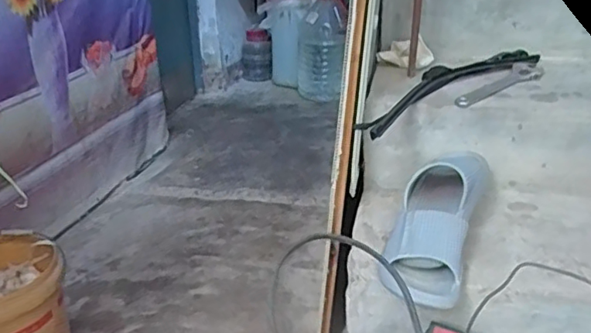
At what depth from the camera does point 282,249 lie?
1.538 metres

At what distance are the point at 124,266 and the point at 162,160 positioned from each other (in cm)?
70.7

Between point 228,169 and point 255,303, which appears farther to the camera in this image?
point 228,169

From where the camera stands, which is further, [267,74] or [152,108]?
[267,74]

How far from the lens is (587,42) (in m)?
1.063

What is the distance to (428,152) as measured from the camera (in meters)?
0.967

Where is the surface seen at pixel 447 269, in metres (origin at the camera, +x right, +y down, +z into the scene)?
(0.202, 0.136, 0.754)

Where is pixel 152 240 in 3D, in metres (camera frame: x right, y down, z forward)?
(-0.404, 0.208, 1.602)

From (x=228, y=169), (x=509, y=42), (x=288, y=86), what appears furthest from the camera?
(x=288, y=86)

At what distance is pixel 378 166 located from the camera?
3.307 ft

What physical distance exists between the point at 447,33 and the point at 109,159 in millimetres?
1187

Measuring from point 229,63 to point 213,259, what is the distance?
4.886 feet

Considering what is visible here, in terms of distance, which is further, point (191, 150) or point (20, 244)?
point (191, 150)

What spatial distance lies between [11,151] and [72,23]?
417mm

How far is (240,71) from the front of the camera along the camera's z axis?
291.0 cm

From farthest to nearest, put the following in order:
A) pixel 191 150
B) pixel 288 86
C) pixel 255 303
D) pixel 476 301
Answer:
1. pixel 288 86
2. pixel 191 150
3. pixel 255 303
4. pixel 476 301

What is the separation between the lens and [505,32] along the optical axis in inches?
42.32

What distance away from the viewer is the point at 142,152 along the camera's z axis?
79.17 inches

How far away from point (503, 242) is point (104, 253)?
1102 mm

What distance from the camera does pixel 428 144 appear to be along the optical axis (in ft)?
3.155

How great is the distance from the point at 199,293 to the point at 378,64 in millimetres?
699

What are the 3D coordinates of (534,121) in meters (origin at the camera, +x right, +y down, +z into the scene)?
(0.377, -0.071, 0.898)

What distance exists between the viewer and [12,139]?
1.419 metres
